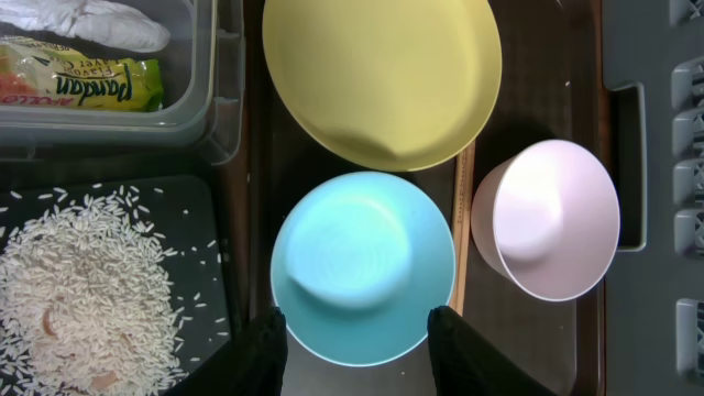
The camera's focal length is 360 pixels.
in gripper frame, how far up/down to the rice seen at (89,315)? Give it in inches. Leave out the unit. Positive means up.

-3.2

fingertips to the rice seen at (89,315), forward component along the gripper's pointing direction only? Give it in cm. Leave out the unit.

8.6

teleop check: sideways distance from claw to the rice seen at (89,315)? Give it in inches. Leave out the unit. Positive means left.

6.2

